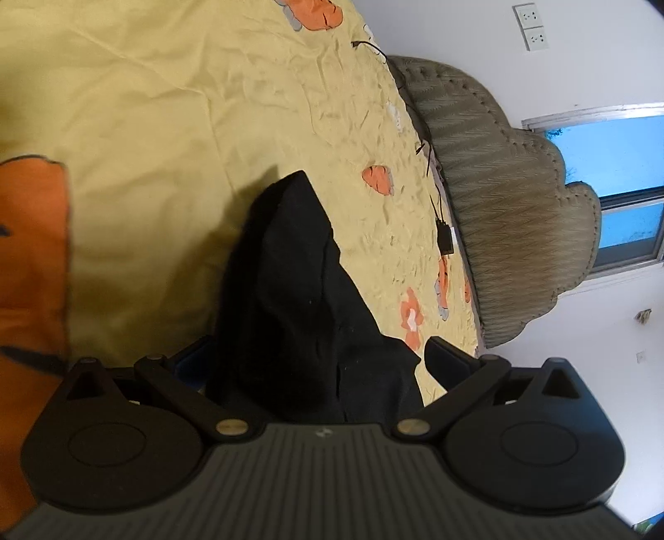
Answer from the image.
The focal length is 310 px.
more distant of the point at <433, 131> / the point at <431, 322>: The point at <433, 131>
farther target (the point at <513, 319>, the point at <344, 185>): The point at <513, 319>
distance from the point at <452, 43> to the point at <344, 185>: 0.912 meters
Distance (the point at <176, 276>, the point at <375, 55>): 0.631 meters
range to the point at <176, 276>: 0.127 meters
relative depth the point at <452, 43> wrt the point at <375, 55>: 0.236 meters
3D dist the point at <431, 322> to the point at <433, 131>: 0.811 meters
